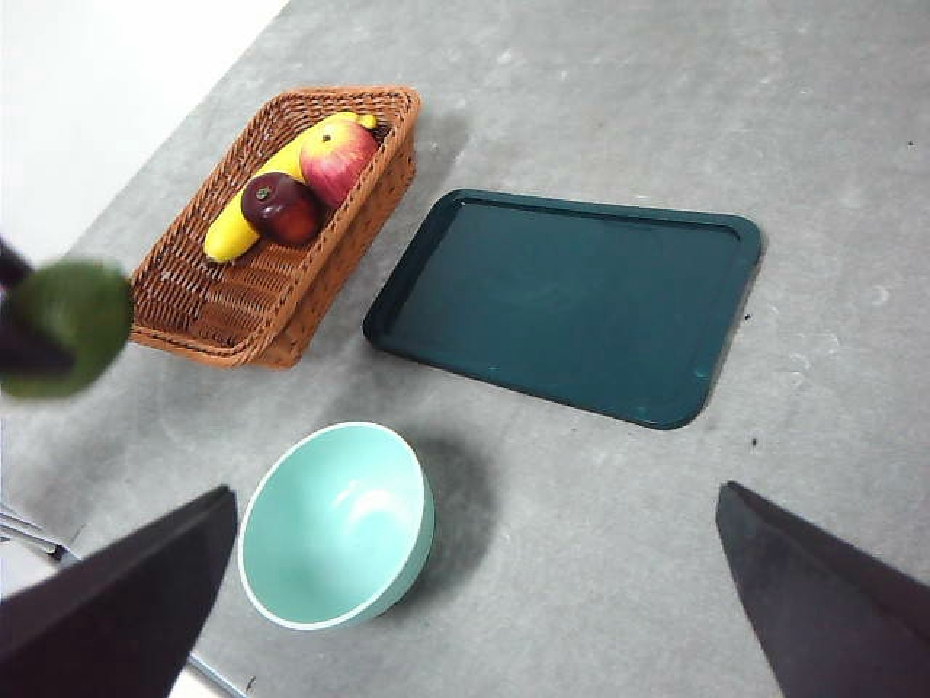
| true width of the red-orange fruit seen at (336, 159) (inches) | 2.7 |
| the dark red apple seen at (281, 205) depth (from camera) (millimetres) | 548 |
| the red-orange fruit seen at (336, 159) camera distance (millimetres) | 546 |
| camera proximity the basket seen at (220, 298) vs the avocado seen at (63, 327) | avocado |
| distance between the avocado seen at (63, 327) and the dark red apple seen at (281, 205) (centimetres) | 28.6 |
